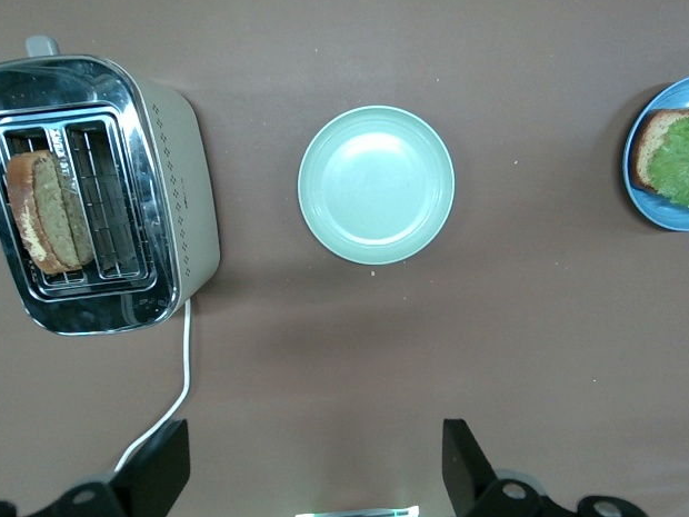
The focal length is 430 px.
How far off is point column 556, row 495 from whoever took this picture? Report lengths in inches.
Depth: 27.0 in.
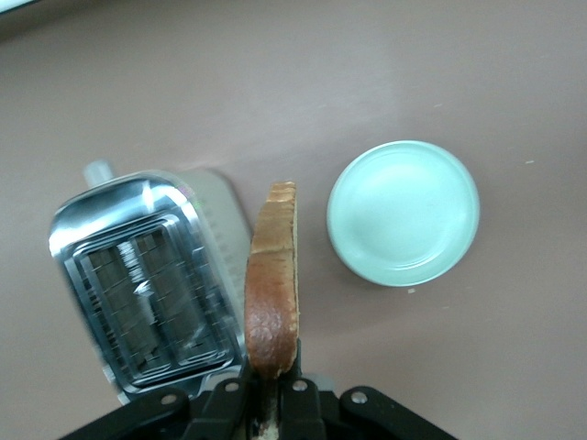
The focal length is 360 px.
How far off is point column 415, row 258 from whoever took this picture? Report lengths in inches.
Depth: 19.8 in.
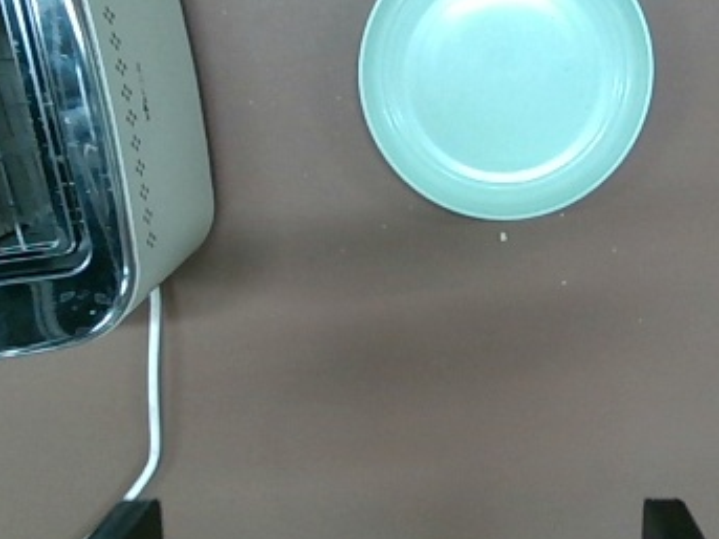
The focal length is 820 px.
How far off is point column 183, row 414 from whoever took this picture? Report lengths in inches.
Depth: 25.5 in.
